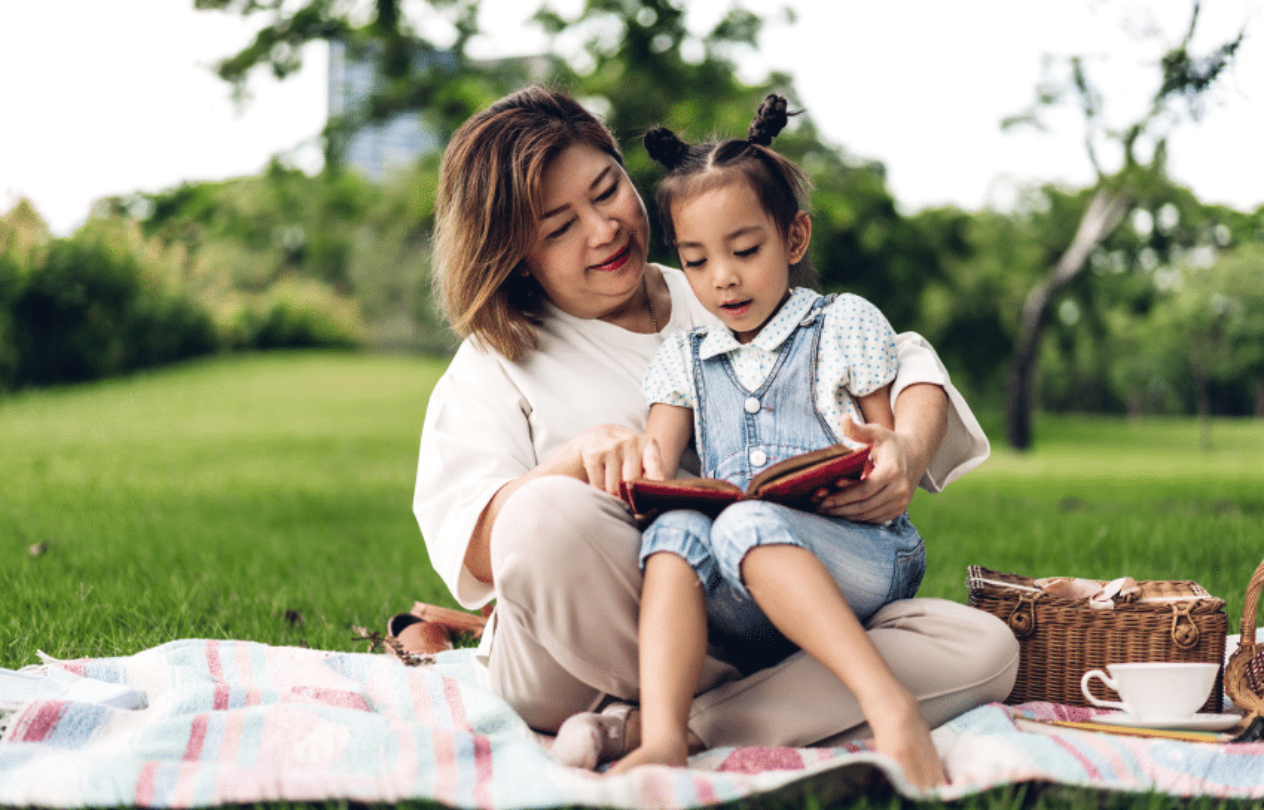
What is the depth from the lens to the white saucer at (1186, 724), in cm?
228.3
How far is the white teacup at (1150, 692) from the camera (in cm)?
231.1
